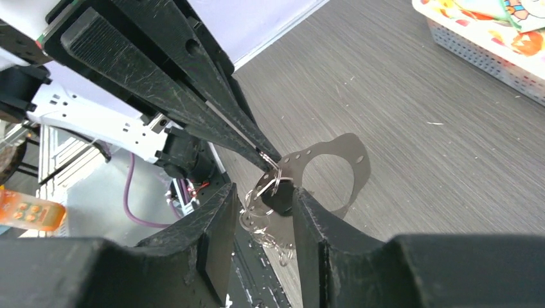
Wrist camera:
The scene depth at the surface at (289, 171) is 18 centimetres.
The surface at (387, 175) lies at roughly 47 centimetres from the camera.
The surface at (325, 182) lies at roughly 51 centimetres from the camera.
Between the surface at (175, 58) and the surface at (96, 90), the one that lies farther from the camera is the surface at (96, 90).
